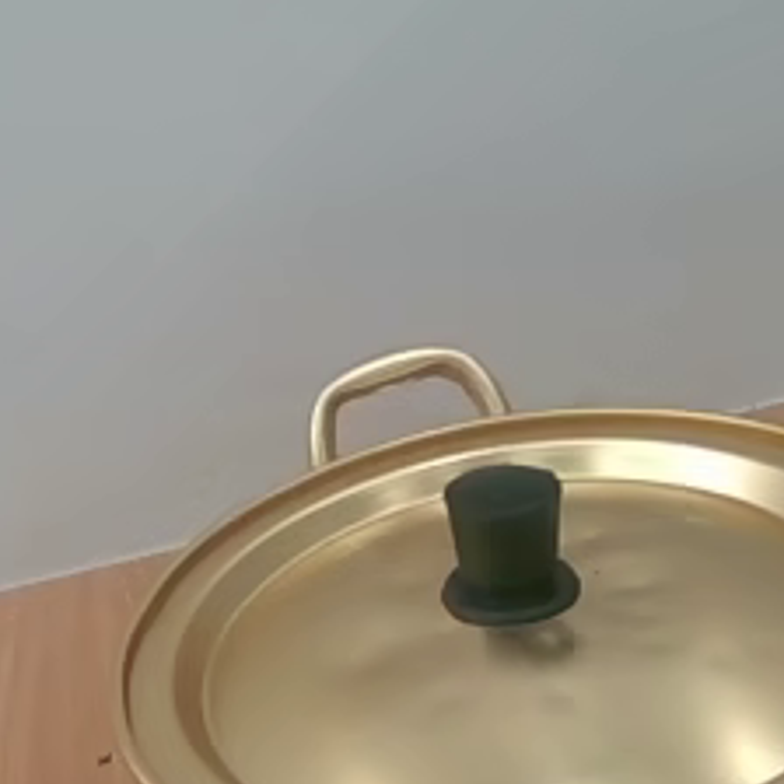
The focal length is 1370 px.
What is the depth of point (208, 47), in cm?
40.5
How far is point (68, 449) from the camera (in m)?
0.471
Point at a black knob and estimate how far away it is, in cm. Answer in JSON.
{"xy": [509, 544], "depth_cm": 26.2}
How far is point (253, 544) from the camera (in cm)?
32.7
